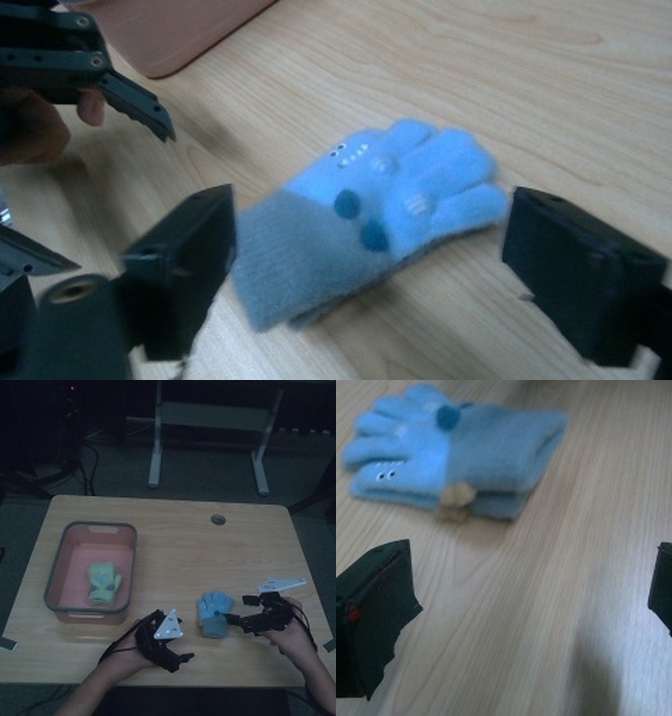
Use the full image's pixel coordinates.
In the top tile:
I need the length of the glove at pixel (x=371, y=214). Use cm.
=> 13.0 centimeters or so.
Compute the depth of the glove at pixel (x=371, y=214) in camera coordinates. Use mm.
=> The camera is 159 millimeters from the glove at pixel (x=371, y=214).
